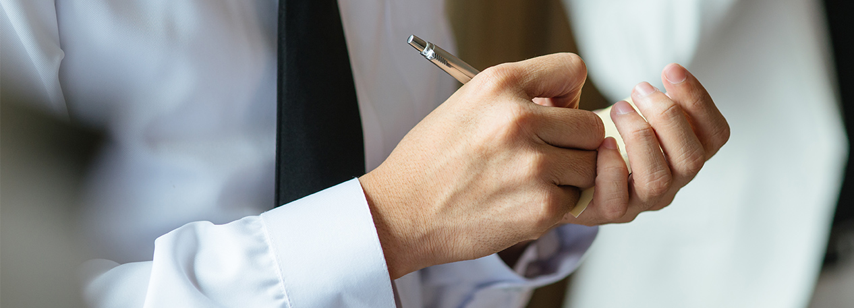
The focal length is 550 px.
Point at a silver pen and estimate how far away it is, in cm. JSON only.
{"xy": [443, 60], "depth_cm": 30.4}
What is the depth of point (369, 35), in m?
0.42
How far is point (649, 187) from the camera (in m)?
0.32
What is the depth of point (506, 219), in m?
0.30
